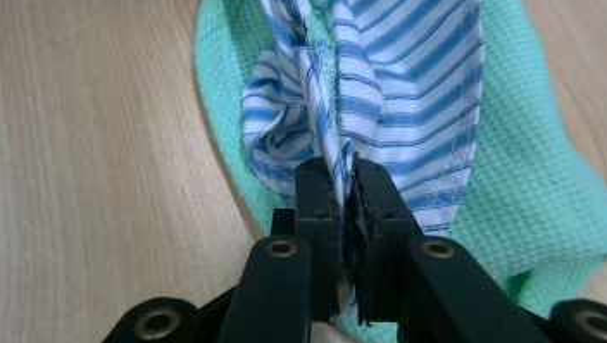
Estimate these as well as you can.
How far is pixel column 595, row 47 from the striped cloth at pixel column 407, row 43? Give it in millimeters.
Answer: That's roughly 126 millimeters.
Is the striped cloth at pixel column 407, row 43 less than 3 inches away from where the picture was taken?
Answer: No.
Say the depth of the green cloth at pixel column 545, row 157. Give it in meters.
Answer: Close to 0.126 meters.
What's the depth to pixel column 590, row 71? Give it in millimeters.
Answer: I'd say 174 millimeters.
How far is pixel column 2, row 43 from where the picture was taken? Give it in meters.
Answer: Its depth is about 0.115 meters.
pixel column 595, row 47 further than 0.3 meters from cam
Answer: No.
